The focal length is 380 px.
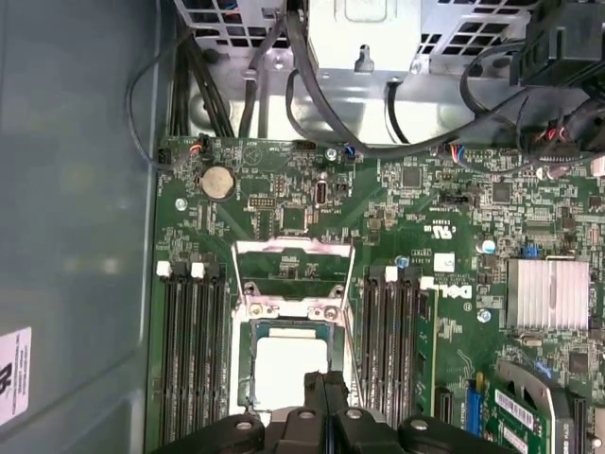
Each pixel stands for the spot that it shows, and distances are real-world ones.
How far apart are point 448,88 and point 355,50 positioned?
0.12 m

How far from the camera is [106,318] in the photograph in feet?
0.62

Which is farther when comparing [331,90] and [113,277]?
[331,90]

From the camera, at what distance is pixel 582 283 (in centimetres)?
22.8

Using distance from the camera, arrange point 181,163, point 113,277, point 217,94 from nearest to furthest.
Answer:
point 113,277 < point 181,163 < point 217,94

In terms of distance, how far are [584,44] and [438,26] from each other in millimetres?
78

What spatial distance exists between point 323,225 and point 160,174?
0.11 m

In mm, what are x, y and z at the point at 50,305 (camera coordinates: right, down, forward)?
(-98, 29, 146)

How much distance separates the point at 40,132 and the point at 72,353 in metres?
0.09

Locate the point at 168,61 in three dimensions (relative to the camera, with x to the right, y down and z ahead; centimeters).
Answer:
(-8.8, -11.3, 24.8)

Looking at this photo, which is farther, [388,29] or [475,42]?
[475,42]

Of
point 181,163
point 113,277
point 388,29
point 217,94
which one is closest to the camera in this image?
point 388,29

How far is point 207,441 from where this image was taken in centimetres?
9.0

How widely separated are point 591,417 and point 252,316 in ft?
0.72

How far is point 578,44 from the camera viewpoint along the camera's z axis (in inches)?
6.52

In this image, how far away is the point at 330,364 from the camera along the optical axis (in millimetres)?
233

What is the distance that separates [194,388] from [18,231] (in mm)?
147

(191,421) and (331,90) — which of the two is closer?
(191,421)

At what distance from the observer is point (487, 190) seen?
23.9 centimetres

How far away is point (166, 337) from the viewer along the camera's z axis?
0.23m

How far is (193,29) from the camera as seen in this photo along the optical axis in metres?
0.23

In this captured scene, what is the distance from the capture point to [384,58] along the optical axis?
0.522 ft

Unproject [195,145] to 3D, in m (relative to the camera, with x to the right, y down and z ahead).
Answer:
(-0.062, -0.050, 0.219)
